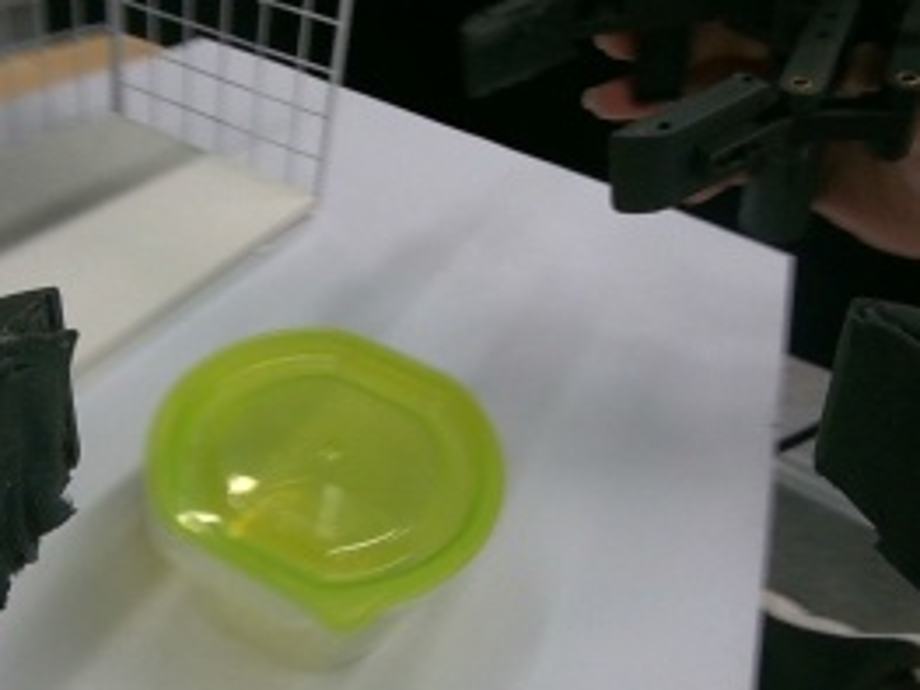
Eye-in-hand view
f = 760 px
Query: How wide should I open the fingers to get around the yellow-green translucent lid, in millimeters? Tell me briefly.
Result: It's about 100 mm across.
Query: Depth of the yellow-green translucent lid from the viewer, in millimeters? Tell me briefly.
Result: Its depth is about 235 mm.
